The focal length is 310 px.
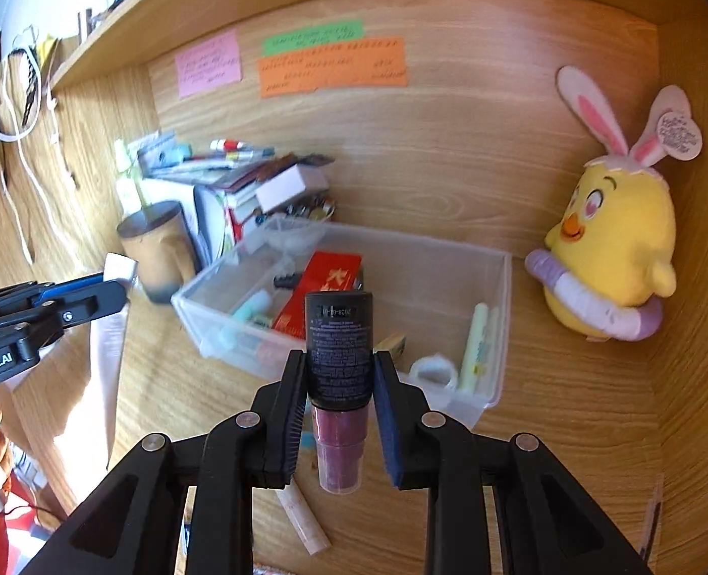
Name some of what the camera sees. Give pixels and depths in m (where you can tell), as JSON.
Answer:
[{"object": "pale stick", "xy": [302, 520], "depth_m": 0.159}, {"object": "small bottle", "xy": [340, 353], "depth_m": 0.105}, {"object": "red packet", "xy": [325, 285]}, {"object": "yellow chick plush", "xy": [615, 247]}]

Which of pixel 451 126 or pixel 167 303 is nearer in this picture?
pixel 451 126

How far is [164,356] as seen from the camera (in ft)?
0.927

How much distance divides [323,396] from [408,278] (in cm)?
22.4

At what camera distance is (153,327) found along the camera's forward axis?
319 mm

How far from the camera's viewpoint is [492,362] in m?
0.182

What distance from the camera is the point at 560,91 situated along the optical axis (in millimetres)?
230

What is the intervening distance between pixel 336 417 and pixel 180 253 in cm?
27.3

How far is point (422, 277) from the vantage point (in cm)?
30.7

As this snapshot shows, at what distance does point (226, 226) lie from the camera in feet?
1.271

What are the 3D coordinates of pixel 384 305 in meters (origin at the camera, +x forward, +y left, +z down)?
(0.323, -0.031, 0.019)

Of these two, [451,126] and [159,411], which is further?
[451,126]

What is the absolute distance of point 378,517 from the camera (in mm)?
161

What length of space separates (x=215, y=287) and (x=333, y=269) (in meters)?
0.115

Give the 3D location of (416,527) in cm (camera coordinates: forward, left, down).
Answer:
(15.3, -4.2, 15.3)

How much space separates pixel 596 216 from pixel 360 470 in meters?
0.259

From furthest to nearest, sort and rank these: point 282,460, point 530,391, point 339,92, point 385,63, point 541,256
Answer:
point 339,92, point 385,63, point 541,256, point 530,391, point 282,460

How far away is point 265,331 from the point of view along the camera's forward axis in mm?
201
